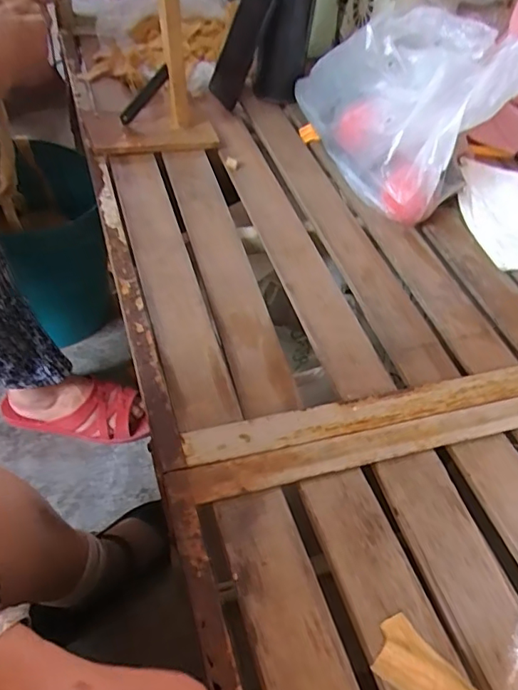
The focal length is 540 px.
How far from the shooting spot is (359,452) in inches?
18.70

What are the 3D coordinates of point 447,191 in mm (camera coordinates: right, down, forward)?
(252, -206, 734)

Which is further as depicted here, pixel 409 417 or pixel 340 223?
pixel 340 223

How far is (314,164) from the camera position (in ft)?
2.54

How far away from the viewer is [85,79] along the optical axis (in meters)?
0.85

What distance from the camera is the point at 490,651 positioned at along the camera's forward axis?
0.36 meters

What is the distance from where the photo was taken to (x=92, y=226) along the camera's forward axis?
821 mm

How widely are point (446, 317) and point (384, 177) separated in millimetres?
203

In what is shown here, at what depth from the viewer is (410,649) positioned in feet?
1.17

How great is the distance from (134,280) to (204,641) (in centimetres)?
36.1

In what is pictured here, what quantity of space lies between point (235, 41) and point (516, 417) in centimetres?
68.6

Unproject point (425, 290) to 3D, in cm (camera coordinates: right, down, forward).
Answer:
(19.5, -6.4, 64.3)

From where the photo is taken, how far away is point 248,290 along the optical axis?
59.1 centimetres

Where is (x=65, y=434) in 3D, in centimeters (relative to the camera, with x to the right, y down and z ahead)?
(-30.0, 13.9, 84.2)

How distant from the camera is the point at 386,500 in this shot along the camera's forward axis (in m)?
0.45

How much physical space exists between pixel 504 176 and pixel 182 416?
617 mm

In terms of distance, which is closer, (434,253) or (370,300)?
(370,300)

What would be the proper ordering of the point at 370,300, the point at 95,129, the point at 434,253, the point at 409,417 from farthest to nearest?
the point at 95,129
the point at 434,253
the point at 370,300
the point at 409,417

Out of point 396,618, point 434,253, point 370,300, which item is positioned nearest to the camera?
point 396,618

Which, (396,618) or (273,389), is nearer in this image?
(396,618)

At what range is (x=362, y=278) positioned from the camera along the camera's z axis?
63.6 cm

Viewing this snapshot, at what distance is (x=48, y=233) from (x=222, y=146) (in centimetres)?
28.3

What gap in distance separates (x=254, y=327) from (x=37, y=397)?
42.0cm
